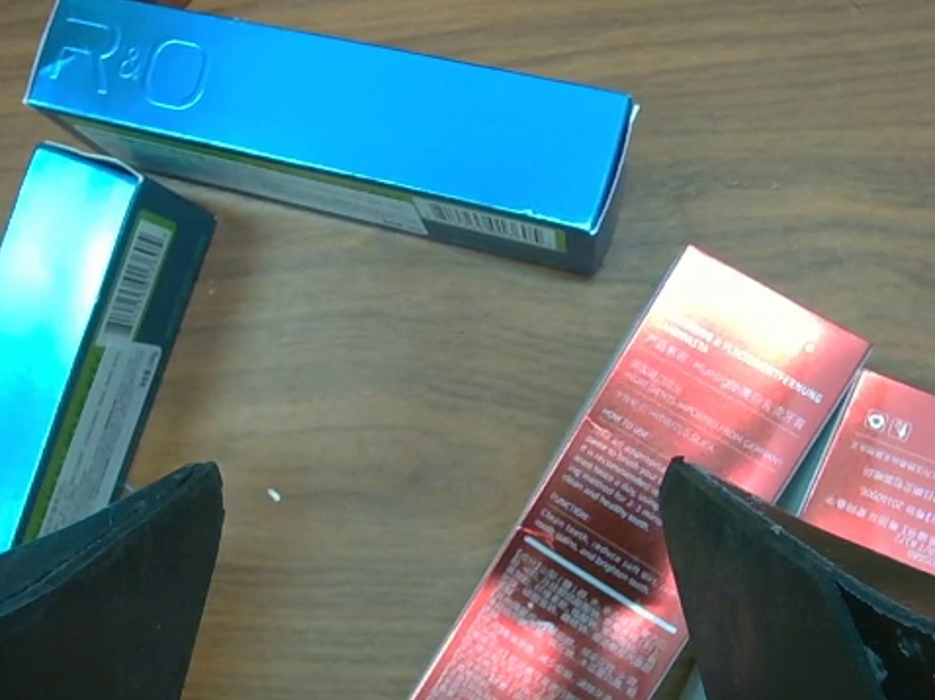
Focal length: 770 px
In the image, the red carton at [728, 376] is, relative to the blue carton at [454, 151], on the right.
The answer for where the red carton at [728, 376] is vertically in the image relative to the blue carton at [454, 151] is down.
